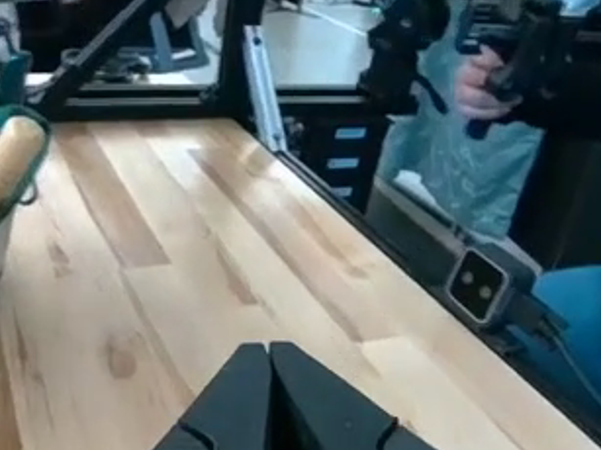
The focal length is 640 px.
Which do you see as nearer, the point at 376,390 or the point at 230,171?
the point at 376,390

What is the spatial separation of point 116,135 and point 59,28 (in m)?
0.218

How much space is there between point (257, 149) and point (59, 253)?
1.022 feet

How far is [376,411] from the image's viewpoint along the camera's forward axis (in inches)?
3.13

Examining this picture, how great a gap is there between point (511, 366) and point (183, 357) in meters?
0.223

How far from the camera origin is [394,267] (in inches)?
21.32

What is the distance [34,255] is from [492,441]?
13.22 inches

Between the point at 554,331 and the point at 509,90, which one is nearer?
the point at 554,331

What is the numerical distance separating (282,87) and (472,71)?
312 mm

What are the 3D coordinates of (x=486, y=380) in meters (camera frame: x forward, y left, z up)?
(0.427, -0.119, -0.102)

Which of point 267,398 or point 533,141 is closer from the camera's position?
point 267,398

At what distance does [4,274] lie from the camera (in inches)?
16.67

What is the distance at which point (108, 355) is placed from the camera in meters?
0.375

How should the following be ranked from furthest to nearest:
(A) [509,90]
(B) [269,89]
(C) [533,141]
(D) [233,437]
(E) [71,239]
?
(C) [533,141] → (B) [269,89] → (A) [509,90] → (E) [71,239] → (D) [233,437]

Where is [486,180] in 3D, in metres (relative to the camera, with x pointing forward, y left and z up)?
(2.806, -0.760, 0.177)

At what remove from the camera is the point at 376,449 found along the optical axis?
69mm

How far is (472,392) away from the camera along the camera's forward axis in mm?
414

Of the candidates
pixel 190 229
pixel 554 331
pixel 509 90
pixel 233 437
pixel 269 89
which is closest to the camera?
pixel 233 437

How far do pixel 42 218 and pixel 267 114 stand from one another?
1.047ft

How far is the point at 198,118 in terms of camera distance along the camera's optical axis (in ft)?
2.581

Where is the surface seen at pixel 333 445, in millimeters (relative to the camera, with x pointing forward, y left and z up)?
(69, -4, -24)

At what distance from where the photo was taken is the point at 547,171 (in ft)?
9.169

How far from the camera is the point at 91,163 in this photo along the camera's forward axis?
613 millimetres
